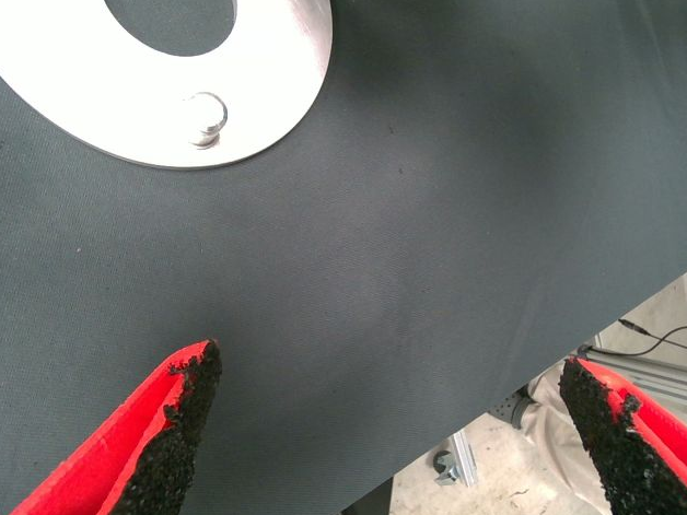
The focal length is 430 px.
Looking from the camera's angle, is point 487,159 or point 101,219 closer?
point 101,219

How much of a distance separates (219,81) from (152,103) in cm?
2.7

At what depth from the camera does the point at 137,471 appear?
6.4 cm

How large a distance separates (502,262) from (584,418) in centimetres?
16.7

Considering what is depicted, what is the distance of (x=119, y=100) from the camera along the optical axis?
0.153 meters

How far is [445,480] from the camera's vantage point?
3.922 feet

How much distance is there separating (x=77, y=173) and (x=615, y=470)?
0.180 m

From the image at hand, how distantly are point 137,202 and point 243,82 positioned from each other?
6.4cm

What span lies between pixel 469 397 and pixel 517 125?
0.531ft

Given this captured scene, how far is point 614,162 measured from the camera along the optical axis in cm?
29.3

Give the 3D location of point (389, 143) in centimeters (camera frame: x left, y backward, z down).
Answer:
(-2.3, -21.2, -5.7)

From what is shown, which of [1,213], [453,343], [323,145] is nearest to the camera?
[1,213]

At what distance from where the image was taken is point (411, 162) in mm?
218

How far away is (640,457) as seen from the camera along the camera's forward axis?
7.2cm

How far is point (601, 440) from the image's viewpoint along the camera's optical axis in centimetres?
8.3

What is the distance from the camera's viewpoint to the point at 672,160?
1.069ft

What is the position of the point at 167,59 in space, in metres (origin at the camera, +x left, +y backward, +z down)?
(0.066, -0.160, -0.074)

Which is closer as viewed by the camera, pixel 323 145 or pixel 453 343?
pixel 323 145

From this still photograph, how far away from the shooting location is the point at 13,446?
0.147 meters

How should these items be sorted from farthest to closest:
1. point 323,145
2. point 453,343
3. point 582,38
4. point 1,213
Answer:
point 582,38
point 453,343
point 323,145
point 1,213

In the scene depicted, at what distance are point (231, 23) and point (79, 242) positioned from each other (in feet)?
0.345

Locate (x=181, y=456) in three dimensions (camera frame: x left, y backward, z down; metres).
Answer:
(0.029, -0.076, 0.036)

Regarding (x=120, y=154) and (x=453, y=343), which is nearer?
(x=120, y=154)
